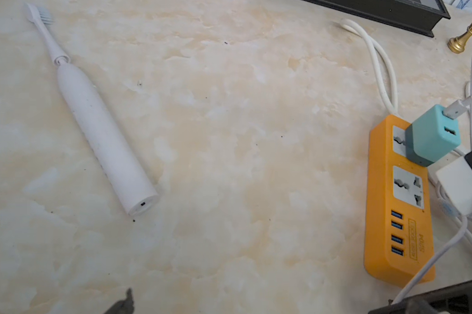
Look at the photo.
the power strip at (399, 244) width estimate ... 5.6 cm
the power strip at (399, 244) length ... 15.9 cm
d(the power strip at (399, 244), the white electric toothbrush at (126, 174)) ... 22.3 cm
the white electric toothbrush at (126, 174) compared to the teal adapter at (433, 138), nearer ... the white electric toothbrush
